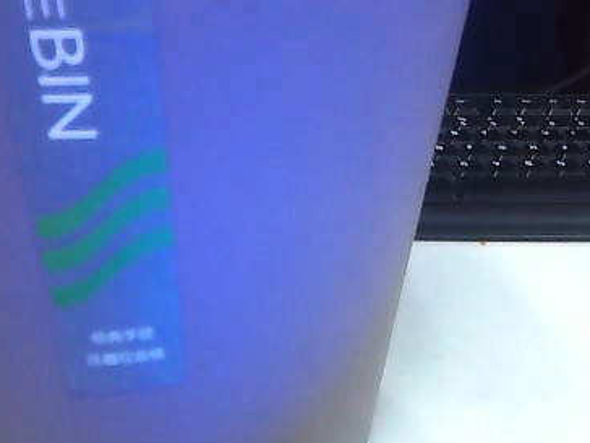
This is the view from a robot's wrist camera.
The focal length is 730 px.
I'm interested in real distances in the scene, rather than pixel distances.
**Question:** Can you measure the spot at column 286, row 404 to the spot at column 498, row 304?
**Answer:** A string stretched from the spot at column 286, row 404 to the spot at column 498, row 304 would measure 6.6 in.

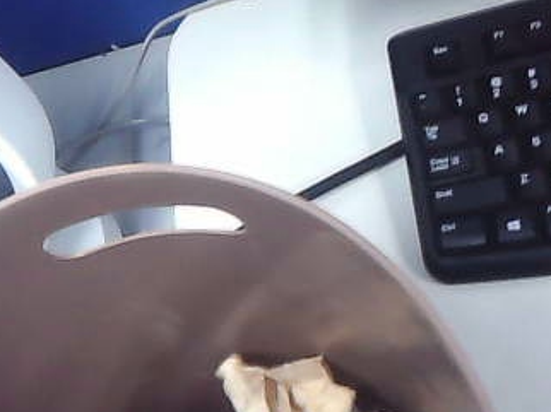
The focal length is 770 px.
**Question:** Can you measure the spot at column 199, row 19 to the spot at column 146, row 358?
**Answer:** A string stretched from the spot at column 199, row 19 to the spot at column 146, row 358 would measure 11.0 in.

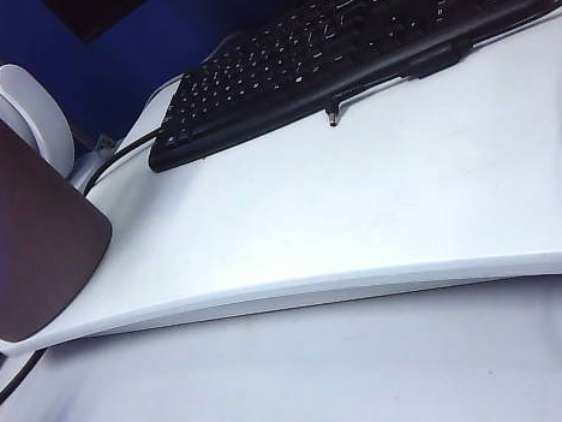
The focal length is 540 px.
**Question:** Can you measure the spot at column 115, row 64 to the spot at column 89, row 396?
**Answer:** A string stretched from the spot at column 115, row 64 to the spot at column 89, row 396 would measure 21.6 in.

